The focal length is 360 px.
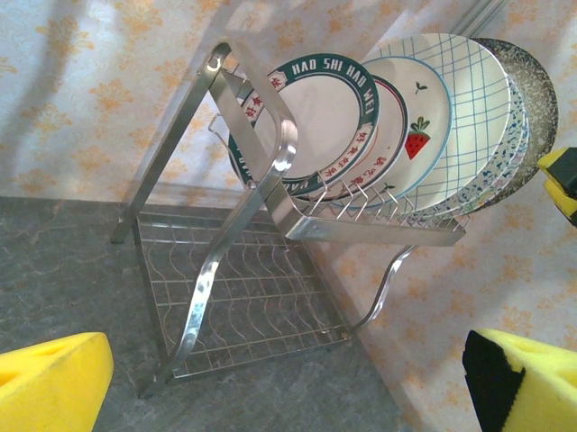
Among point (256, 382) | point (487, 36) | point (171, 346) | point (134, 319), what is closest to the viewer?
point (171, 346)

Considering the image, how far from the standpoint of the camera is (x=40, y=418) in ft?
0.227

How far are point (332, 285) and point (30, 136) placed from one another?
723mm

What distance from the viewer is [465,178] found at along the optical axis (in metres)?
0.394

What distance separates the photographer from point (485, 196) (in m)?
0.471

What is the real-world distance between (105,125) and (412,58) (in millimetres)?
448

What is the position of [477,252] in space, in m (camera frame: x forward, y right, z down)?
(0.691, 0.379, 0.070)

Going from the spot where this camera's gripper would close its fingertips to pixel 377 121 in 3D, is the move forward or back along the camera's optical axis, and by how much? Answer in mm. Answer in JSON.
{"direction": "forward", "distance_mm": 248}

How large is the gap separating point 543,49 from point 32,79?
804mm

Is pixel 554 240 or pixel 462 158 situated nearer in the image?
pixel 462 158

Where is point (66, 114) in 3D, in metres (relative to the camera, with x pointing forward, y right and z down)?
(0.499, -0.309, -0.145)

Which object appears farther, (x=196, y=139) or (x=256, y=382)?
(x=196, y=139)

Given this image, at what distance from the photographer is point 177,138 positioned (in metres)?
0.478

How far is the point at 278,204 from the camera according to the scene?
0.322 meters

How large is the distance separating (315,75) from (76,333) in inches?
18.13

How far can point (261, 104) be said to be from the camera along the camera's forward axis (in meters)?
0.425

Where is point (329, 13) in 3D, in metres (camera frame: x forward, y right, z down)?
(0.556, 0.072, -0.321)

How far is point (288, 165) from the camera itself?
308 millimetres

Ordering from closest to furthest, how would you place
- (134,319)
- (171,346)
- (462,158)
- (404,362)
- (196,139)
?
(462,158)
(171,346)
(134,319)
(196,139)
(404,362)

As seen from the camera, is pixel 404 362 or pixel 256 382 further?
pixel 404 362

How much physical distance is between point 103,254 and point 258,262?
285 mm

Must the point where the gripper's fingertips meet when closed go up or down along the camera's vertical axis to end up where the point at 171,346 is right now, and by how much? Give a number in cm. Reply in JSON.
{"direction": "down", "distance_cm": 15.1}

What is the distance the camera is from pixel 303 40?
57.5 centimetres

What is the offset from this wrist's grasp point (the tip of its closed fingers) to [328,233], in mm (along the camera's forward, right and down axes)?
(248, 42, -19)

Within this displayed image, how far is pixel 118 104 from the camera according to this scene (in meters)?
0.522

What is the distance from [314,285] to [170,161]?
39.4 cm

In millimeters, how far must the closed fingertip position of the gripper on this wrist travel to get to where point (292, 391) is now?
585
